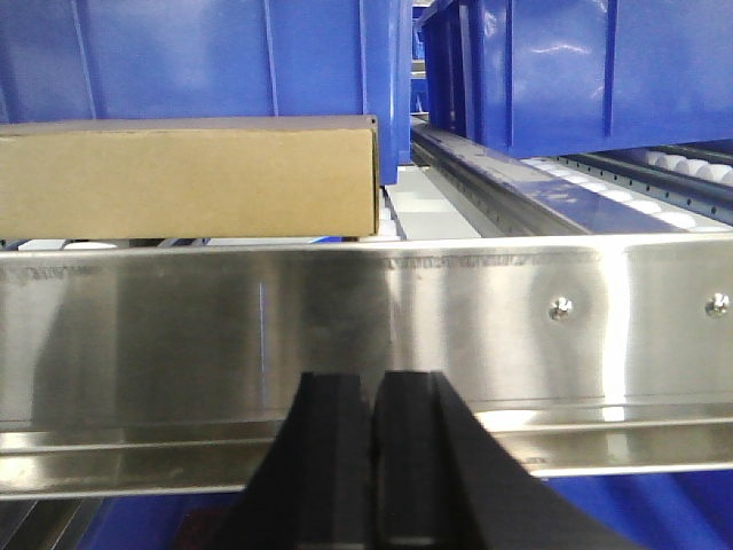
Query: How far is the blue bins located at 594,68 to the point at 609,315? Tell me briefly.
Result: About 16.8 in apart.
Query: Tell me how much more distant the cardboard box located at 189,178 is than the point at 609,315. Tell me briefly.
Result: Estimated 2.9 in.
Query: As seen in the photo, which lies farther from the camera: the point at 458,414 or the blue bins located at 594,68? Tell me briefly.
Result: The blue bins located at 594,68, by depth.
